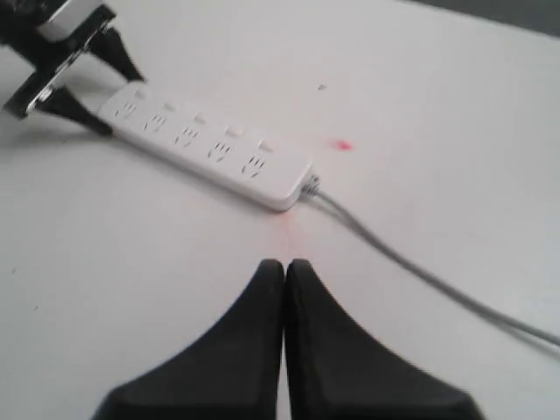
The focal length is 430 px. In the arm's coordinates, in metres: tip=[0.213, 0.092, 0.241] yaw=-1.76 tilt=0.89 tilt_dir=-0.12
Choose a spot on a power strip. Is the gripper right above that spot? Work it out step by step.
Power strip: pixel (189, 136)
Spot straight below the gripper: (298, 398)
Offset right in the image ≈ -0.112 m
Offset up in the image ≈ 0.252 m
Image right, in the arm's axes = (cos(yaw), sin(yaw)) = (cos(-1.76), sin(-1.76)) = (-0.188, -0.982)
Image up, in the arm's axes = (-sin(yaw), cos(yaw)) = (0.982, -0.188)
Move = offset right × image right + offset up × image up = -0.112 × (-0.188, -0.982) + 0.252 × (0.982, -0.188) = (0.269, 0.063) m
Target = tip + move = (0.213, 0.092) + (0.269, 0.063) = (0.482, 0.155) m
Length of the move = √(0.269² + 0.063²) = 0.276 m
Lined up (within 0.02 m)? 0.276 ≥ 0.02, so no
